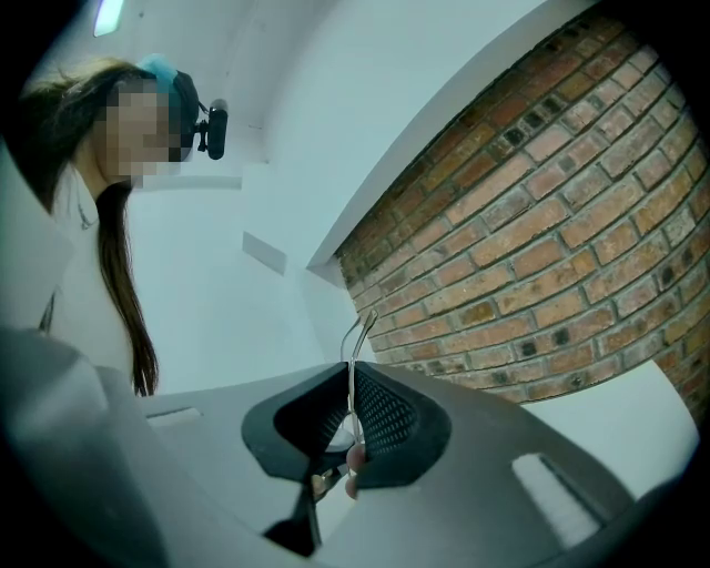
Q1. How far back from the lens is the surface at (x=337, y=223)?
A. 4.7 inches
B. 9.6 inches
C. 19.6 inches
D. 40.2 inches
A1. C

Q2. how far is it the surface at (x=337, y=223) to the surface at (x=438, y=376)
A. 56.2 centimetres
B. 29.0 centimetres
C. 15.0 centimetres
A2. A

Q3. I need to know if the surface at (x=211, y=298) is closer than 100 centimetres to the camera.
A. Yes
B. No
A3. A

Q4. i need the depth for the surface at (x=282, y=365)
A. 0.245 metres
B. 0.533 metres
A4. B

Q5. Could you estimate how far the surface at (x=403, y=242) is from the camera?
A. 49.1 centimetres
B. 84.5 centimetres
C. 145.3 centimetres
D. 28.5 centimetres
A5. A

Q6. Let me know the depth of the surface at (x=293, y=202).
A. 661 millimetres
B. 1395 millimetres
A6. A

